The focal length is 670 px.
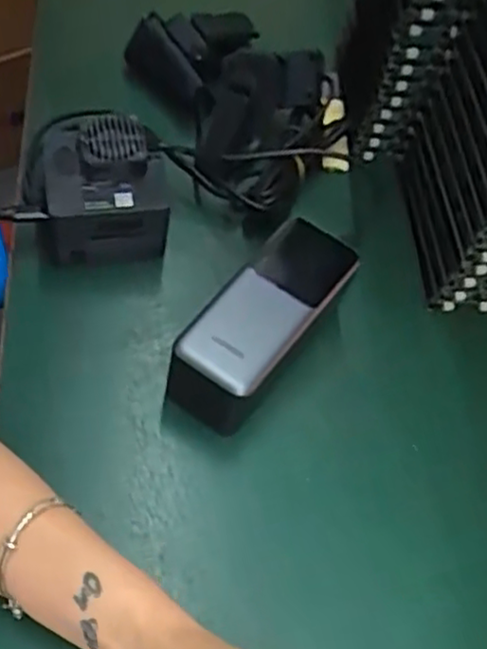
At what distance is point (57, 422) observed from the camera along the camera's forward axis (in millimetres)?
428

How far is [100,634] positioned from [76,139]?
0.318 m

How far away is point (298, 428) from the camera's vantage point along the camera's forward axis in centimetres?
44.3

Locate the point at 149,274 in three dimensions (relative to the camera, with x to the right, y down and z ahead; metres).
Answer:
(-0.068, -0.031, 0.482)

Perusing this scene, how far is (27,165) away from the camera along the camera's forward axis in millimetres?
498

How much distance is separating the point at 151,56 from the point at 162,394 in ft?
0.883

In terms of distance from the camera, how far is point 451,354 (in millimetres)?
481

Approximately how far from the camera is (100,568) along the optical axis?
0.280m

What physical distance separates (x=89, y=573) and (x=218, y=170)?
1.044 feet

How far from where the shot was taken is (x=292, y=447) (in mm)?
438

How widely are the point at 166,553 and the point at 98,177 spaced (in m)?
0.240

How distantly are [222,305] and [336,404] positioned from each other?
108 millimetres

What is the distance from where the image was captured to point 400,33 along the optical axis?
48.7 cm

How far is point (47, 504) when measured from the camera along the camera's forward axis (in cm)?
30.3

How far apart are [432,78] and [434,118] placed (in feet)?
0.083

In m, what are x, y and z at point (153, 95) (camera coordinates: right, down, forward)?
(-0.077, -0.172, 0.590)

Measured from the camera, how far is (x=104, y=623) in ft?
0.875

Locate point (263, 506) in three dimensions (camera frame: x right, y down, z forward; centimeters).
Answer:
(1.3, 11.6, 41.6)
